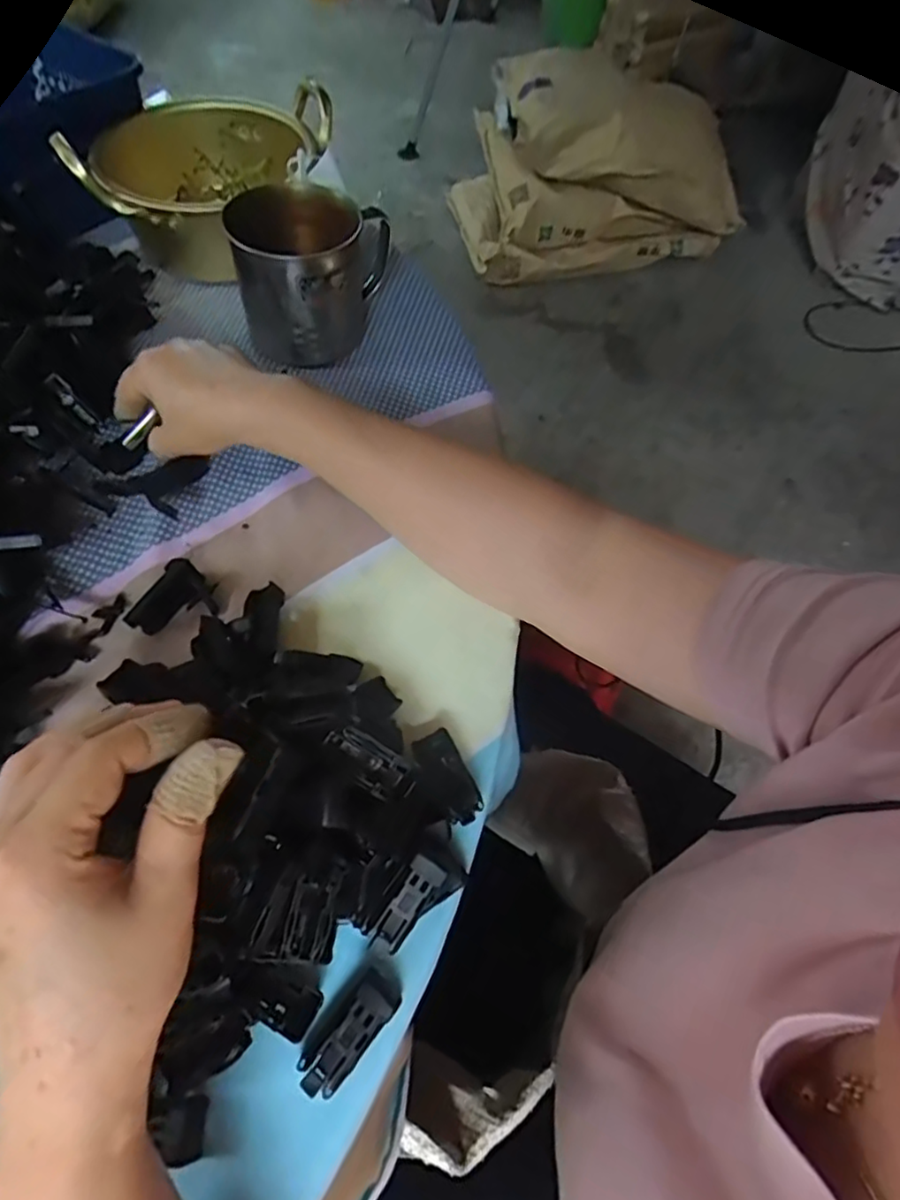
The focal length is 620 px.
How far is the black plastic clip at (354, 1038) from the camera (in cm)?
26.8
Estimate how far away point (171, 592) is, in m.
0.353
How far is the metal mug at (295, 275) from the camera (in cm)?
45.5
